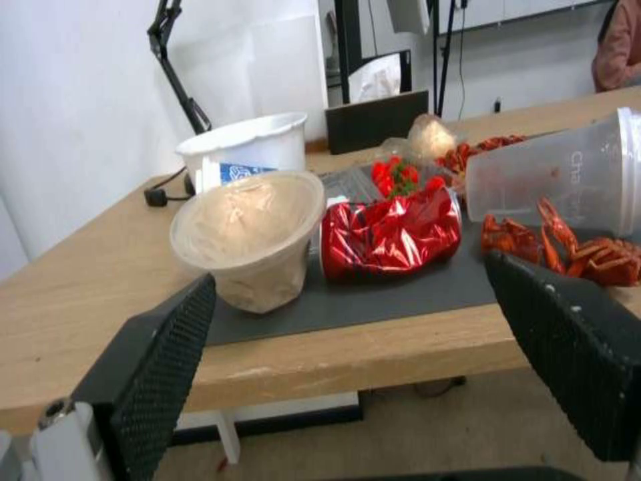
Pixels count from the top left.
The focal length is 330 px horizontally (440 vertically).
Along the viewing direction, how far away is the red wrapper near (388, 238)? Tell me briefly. Maybe 0.299 m.
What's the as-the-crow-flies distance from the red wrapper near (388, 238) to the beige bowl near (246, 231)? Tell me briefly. Roughly 0.163 m.
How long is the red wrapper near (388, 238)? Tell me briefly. About 0.125 m, I think.
